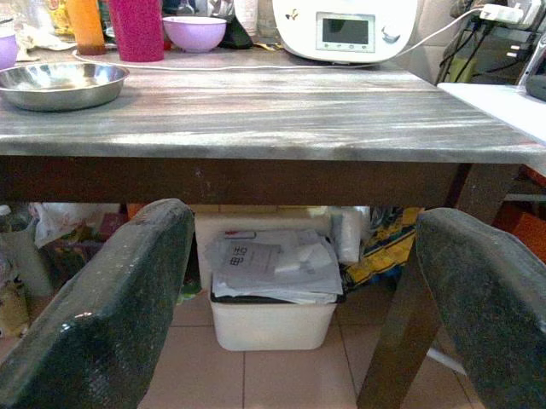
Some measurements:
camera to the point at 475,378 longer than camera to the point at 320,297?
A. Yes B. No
B. No
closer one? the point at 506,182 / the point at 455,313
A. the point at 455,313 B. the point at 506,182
A. the point at 455,313
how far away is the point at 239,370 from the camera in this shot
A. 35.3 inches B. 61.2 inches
A. 35.3 inches
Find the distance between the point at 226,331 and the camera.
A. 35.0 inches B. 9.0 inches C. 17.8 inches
A. 35.0 inches
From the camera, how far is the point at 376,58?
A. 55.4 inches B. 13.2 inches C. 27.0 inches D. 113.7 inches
C. 27.0 inches
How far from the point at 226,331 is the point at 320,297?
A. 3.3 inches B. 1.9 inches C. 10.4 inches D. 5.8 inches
C. 10.4 inches
